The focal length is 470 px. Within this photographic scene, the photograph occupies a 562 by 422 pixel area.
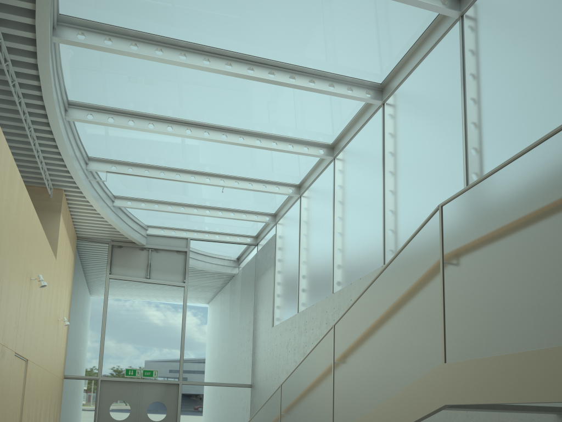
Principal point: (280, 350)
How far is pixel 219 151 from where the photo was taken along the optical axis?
865cm

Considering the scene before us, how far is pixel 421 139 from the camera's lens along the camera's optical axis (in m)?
5.96

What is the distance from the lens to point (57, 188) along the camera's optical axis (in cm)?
895

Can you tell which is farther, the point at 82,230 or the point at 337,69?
the point at 82,230

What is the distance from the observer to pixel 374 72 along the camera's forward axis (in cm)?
661

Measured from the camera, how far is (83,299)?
1168cm

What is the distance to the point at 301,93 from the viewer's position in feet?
23.1

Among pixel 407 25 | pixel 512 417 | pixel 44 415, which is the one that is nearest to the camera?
pixel 512 417

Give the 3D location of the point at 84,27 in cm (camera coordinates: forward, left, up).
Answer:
(562, 236, 389)

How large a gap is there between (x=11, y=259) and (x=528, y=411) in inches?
220

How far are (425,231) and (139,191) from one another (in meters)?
8.72

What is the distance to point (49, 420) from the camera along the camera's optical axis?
372 inches

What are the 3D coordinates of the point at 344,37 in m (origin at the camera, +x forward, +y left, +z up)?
(5.94, -0.81, 3.98)

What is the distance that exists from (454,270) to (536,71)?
2.89 metres

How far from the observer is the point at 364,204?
731 cm

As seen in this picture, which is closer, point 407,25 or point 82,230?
point 407,25

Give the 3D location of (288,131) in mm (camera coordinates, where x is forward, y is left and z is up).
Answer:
(8029, -128, 3779)

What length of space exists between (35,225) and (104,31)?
271 centimetres

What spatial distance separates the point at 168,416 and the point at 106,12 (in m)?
8.73

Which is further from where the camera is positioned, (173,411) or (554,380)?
(173,411)

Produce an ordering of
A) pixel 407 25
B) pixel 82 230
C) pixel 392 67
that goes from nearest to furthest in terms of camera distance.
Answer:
1. pixel 407 25
2. pixel 392 67
3. pixel 82 230

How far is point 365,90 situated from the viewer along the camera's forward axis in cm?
688

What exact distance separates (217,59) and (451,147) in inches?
130
